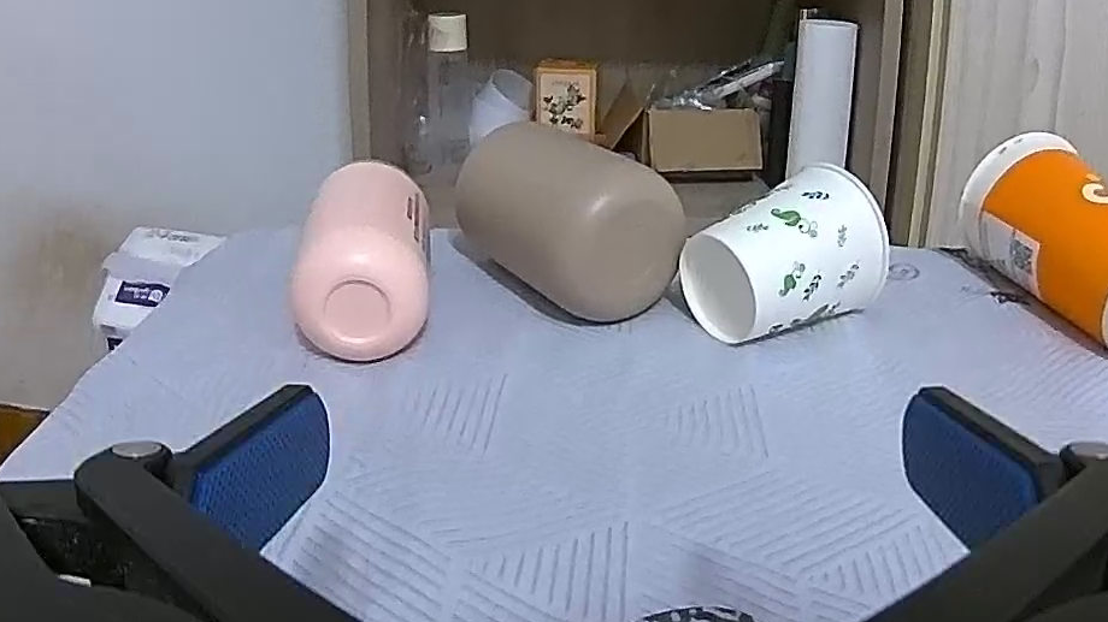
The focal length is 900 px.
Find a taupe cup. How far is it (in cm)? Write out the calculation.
Location: (572, 237)
Edge pixels: (535, 288), (604, 149)
Apparent span = sqrt((604 - 535)**2 + (288 - 149)**2) = 155 px
Actual span ~ 7.1 cm
Distance from the camera = focal length * actual span / apparent span = 900 * 7.1 / 155 = 41.2 cm
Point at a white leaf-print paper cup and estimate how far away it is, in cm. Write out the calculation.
Location: (783, 255)
Edge pixels: (696, 323), (879, 208)
Apparent span = sqrt((879 - 696)**2 + (323 - 208)**2) = 216 px
Actual span ~ 9.9 cm
Distance from the camera = focal length * actual span / apparent span = 900 * 9.9 / 216 = 41.2 cm
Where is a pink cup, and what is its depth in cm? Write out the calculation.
Location: (361, 279)
Edge pixels: (294, 261), (429, 261)
Apparent span = 429 - 294 = 135 px
Actual span ~ 5.6 cm
Distance from the camera = focal length * actual span / apparent span = 900 * 5.6 / 135 = 37.3 cm
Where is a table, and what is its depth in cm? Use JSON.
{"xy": [596, 442], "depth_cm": 31.9}
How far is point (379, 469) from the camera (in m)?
0.29
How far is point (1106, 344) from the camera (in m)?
0.38
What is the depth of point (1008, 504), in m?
0.10
